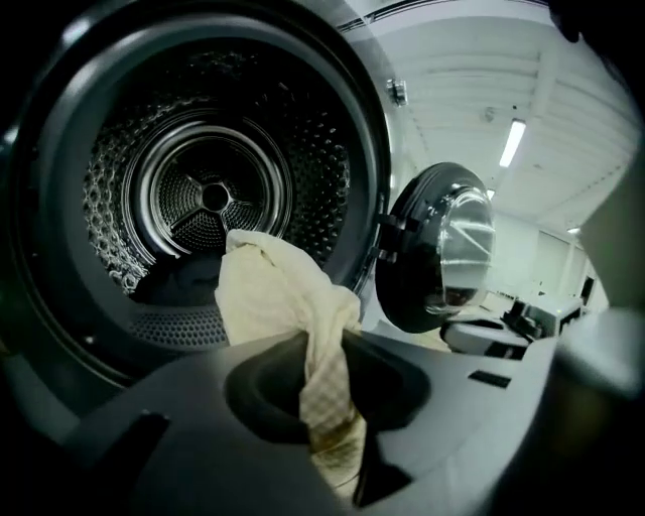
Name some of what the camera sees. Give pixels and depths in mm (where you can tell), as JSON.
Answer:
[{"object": "drum", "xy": [213, 192], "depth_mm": 426}, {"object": "cloth", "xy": [328, 398]}]

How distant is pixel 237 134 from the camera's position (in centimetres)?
39.0

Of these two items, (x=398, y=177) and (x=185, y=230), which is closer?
(x=398, y=177)

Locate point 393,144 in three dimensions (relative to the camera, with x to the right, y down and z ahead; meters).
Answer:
(0.128, -0.206, 0.226)

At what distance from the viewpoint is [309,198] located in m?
0.524

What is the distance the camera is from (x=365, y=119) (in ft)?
0.581

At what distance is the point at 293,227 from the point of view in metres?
0.604

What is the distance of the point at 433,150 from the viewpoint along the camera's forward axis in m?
2.448

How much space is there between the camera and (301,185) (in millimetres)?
539

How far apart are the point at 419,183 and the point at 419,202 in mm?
39

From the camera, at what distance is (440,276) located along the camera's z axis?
24.9cm

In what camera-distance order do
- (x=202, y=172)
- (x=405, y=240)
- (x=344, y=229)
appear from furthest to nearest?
(x=202, y=172) > (x=344, y=229) > (x=405, y=240)

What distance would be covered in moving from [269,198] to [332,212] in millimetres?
287

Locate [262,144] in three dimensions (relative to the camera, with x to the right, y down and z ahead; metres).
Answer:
(-0.220, -0.409, 0.456)

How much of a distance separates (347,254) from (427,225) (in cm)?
16.7

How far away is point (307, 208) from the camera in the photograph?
541mm

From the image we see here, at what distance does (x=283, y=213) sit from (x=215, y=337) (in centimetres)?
53.5

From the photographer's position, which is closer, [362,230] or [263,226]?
[362,230]
